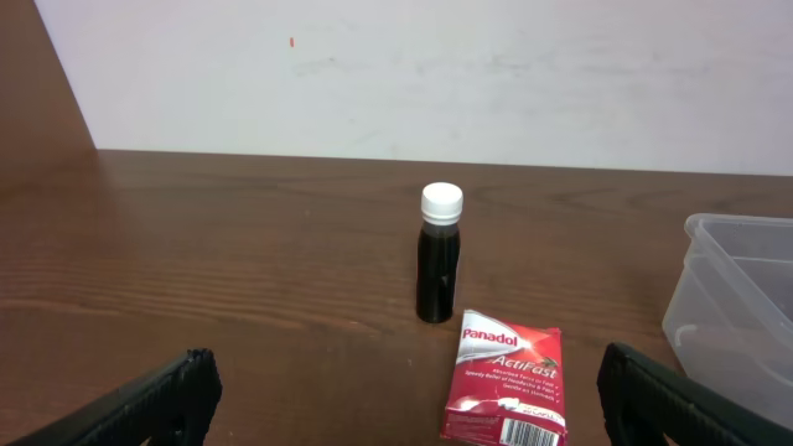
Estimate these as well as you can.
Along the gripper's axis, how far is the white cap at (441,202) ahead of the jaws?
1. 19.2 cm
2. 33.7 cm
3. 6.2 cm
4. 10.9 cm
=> 1
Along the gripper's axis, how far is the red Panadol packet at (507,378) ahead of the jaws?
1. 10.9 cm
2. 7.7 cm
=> 1
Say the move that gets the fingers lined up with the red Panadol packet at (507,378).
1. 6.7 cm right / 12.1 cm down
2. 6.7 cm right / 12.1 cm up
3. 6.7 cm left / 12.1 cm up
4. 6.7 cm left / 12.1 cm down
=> 1
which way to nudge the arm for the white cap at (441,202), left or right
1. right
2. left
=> 1
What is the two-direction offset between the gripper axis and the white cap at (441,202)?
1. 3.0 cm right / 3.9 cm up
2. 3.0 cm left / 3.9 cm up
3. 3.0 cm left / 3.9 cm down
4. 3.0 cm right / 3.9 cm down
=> 4
